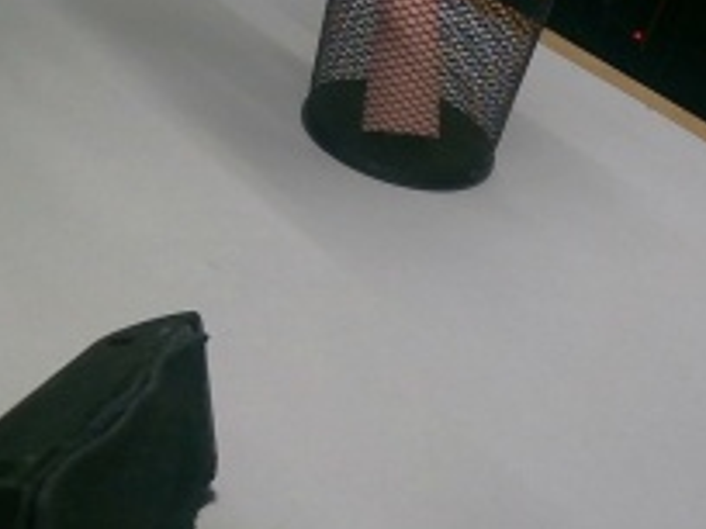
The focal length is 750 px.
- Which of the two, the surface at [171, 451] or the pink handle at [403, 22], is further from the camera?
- The pink handle at [403, 22].
